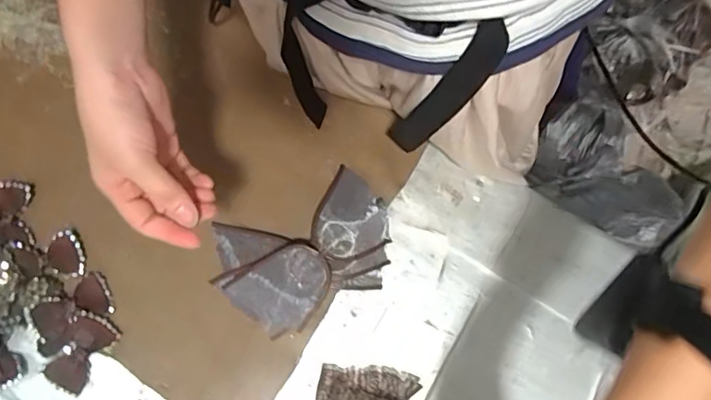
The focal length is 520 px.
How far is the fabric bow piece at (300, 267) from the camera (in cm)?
61.5
